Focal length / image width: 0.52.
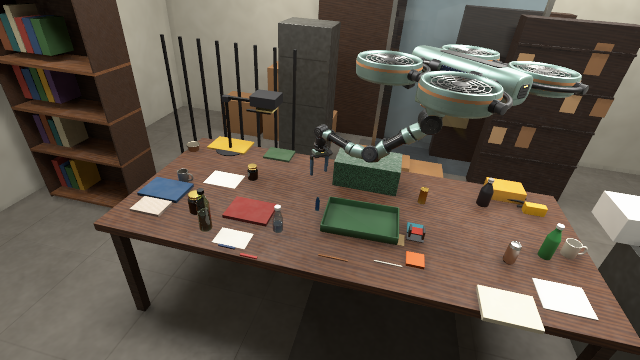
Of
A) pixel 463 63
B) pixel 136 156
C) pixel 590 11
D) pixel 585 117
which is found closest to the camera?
pixel 463 63

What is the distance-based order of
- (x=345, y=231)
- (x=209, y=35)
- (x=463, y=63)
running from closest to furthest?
1. (x=463, y=63)
2. (x=345, y=231)
3. (x=209, y=35)

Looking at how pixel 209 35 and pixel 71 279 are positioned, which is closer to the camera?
pixel 71 279

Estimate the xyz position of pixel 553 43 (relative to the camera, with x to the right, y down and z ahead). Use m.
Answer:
(1.972, -1.153, 2.873)

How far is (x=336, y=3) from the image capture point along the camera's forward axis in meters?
3.929

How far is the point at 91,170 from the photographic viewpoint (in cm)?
318.2

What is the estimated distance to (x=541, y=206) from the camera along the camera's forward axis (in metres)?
2.081

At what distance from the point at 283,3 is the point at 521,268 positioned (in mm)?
3858

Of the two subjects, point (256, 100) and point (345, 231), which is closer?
point (345, 231)

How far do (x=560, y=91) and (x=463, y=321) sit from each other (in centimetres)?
169.5

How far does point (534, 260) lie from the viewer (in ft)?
5.789

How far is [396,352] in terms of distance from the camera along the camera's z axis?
2071 mm

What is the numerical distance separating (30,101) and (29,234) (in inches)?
42.91

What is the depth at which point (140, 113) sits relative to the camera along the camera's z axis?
2.851m

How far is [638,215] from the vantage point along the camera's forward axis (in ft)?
5.951

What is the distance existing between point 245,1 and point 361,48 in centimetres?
157.4

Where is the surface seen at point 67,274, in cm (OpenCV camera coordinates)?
(-180.1, 67.4, 242.6)

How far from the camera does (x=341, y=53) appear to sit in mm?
4202

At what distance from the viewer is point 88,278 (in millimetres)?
2407

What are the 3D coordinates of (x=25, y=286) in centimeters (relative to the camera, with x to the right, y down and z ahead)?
(-200.9, 72.7, 232.1)

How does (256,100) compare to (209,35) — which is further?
(209,35)

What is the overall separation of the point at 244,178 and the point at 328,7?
2.701m

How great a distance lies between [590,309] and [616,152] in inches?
144.68
